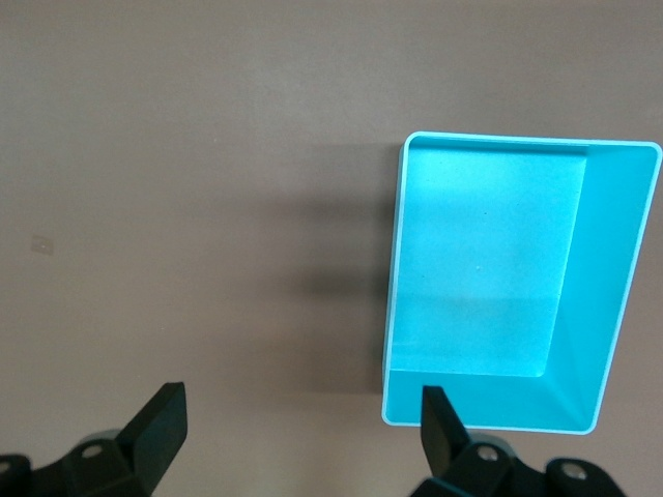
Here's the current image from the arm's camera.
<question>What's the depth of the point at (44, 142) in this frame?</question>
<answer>roughly 483 millimeters</answer>
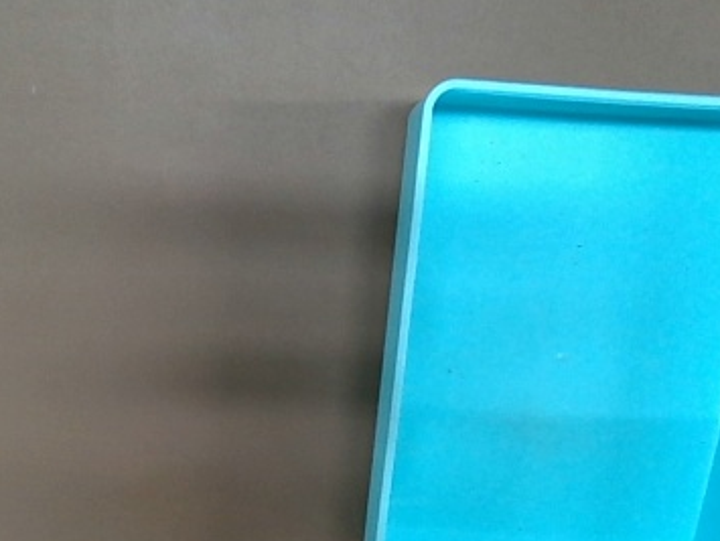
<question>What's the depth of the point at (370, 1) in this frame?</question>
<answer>roughly 460 millimeters</answer>
